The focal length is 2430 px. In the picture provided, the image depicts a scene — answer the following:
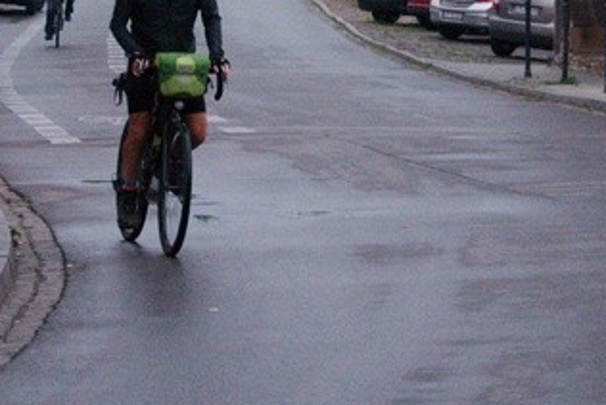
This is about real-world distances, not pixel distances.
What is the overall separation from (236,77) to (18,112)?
20.9 feet

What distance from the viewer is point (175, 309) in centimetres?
1118

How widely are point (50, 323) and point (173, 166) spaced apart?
243 centimetres

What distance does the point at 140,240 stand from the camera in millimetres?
14020

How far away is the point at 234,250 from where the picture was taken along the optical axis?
13.3 meters

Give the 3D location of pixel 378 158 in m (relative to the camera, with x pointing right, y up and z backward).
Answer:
(0.60, 0.35, -19.19)

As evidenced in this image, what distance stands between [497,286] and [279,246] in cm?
216

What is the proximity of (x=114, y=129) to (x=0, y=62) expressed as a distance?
12801mm

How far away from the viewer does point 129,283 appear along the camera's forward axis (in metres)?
12.2

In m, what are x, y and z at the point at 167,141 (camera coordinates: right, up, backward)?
(-0.74, 0.34, -13.27)

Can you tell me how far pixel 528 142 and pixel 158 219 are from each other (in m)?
7.53

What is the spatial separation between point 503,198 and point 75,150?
18.1ft

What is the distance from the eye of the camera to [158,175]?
13422mm

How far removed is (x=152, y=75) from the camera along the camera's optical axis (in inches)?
527

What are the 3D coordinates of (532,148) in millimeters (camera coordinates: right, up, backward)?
(1919, 449, -20288)

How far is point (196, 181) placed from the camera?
17.4 metres

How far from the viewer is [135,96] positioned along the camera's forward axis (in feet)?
44.4

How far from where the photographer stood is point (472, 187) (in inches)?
660
